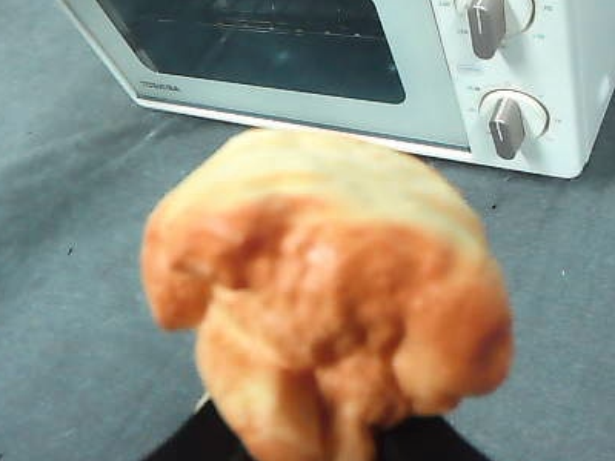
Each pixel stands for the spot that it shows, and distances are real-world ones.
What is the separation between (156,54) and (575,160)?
312 mm

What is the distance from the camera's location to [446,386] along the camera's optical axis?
8.5 centimetres

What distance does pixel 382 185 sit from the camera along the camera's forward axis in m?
0.093

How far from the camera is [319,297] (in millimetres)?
80

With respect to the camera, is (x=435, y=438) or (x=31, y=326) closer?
(x=435, y=438)

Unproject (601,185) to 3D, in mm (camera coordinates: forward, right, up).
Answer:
(415, 177, 27)

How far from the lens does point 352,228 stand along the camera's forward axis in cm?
8.2

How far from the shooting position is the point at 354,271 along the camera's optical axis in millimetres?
80

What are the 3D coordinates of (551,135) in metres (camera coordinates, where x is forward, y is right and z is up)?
(0.371, 0.131, 0.051)

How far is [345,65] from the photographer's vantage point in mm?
413

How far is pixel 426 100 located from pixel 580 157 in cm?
9.1

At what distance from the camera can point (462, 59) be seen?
35.1 centimetres

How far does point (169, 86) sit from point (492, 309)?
0.491 metres

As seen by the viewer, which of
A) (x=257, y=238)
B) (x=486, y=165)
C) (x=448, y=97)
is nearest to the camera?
(x=257, y=238)

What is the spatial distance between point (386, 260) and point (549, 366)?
318 mm

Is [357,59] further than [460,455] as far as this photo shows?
Yes

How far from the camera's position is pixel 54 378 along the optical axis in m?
0.477
